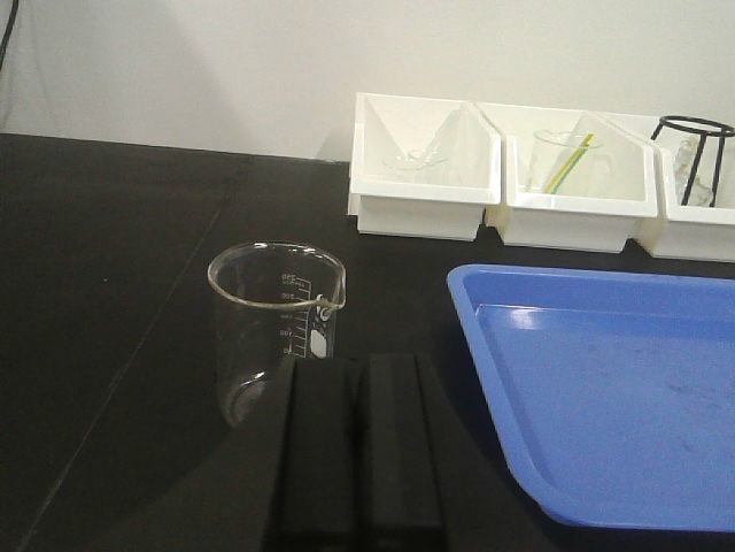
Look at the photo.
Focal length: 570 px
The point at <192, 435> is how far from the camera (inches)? 13.3 in
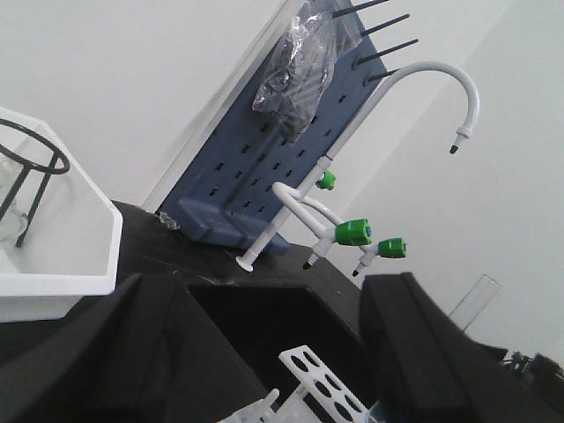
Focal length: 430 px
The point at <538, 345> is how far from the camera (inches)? 46.1 in
